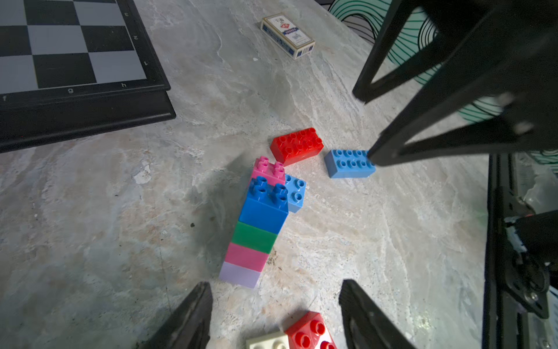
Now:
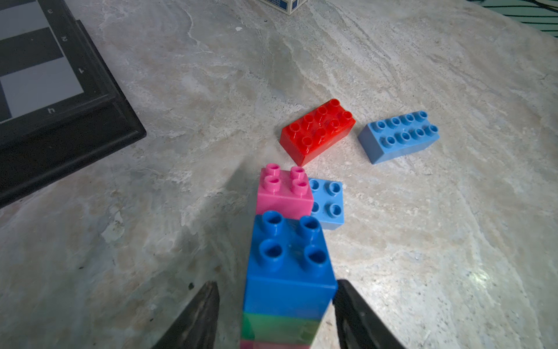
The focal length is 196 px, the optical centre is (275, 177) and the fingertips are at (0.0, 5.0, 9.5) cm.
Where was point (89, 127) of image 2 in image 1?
[143, 102]
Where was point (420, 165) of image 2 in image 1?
[361, 186]
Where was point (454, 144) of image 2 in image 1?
[387, 179]
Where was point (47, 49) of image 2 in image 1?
[123, 41]
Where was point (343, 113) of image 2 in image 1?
[316, 138]
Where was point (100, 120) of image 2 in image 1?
[151, 99]
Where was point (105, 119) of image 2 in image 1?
[153, 100]
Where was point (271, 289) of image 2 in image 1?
[257, 207]
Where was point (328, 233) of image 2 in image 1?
[291, 214]
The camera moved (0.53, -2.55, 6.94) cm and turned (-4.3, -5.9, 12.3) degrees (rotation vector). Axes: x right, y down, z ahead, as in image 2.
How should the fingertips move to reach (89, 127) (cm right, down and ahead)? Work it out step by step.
Match in image 1: (143, 102)
Lens distortion: small
Corrected for the turn = (143, 102) rotated by (4.3, 5.9, -12.3) degrees = (154, 117)
Parallax in x = 154 - 89 = 65 px
Pixels from centre = 154 - 275 = -121 px
Depth = (focal length · move right - pixels from centre · move ahead) / parallax = (196 · 0.53 - (-121) · 6.94) / 65 = (103.88 - (-839.74)) / 65 = 943.62 / 65 = 14.5 cm
Right of the camera ≈ -13.8 cm
Down from the camera ≈ -3.5 cm
From the fingertips = (right, down, depth) - fingertips = (-13.8, -3.5, 14.5) - (0.0, 5.0, 9.5) = (-13.8, -8.5, 5.0) cm
If I closed now, would that point be between the fingertips? no
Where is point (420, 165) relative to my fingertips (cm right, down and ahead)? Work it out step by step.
Match in image 1: (361, 186)
Lens distortion: small
Corrected for the turn = (361, 186) rotated by (4.3, 5.9, -12.3) degrees = (385, 150)
Parallax in x = 385 - 420 = -35 px
Pixels from centre = 385 - 275 = 110 px
Depth = (focal length · move right - pixels from centre · move ahead) / parallax = (196 · 0.53 - 110 · 6.94) / (-35) = (103.88 - 763.4) / (-35) = -659.52 / (-35) = 18.8 cm
Right of the camera = (x - centre x) · depth / focal length = (420 - 275) · 18.8 / 196 = 13.9 cm
Down from the camera = (y - centre y) · depth / focal length = (165 - 177) · 18.8 / 196 = -1.2 cm
From the fingertips = (right, down, depth) - fingertips = (13.9, -1.2, 18.8) - (0.0, 5.0, 9.5) = (13.9, -6.2, 9.3) cm
If I closed now, would that point be between the fingertips? no
